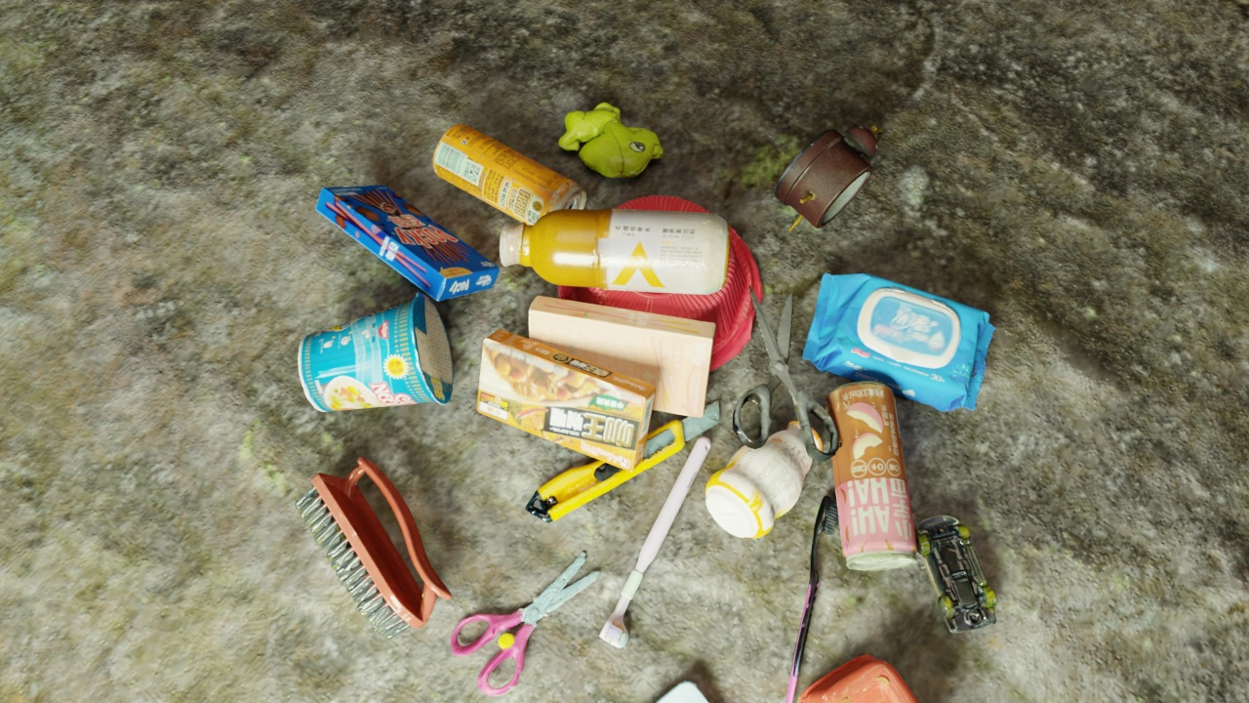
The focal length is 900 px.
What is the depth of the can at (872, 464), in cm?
73.4
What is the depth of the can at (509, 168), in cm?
86.3
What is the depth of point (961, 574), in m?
0.694
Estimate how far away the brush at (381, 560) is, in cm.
72.1
